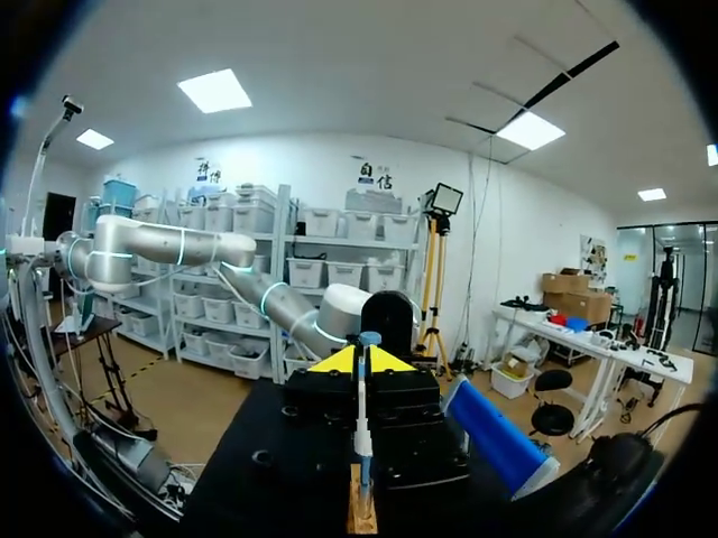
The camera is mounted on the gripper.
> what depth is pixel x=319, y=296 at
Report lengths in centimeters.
239.6 centimeters.
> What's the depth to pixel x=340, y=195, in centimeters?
241.1 centimeters.
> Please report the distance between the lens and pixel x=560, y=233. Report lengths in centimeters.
273.8 centimeters.
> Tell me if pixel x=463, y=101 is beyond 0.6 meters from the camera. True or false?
True.
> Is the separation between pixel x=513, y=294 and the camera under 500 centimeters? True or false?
True.
